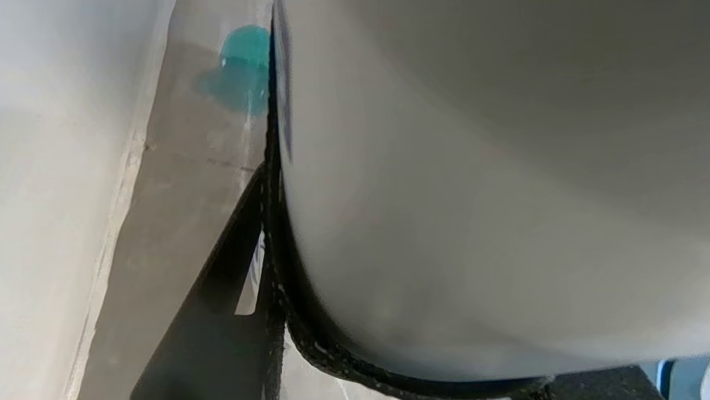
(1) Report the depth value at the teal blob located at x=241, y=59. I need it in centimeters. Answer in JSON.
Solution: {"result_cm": 25.5}
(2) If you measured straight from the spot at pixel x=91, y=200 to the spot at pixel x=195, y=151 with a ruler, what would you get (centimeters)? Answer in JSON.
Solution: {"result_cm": 5.4}
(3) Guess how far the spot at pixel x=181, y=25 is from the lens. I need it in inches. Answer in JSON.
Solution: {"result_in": 9.9}
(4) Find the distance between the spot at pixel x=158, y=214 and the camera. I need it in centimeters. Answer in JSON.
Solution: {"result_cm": 23.8}
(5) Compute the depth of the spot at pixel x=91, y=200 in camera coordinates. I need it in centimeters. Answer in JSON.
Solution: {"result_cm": 21.3}
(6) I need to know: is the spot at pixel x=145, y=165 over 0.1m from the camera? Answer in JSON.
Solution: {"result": true}
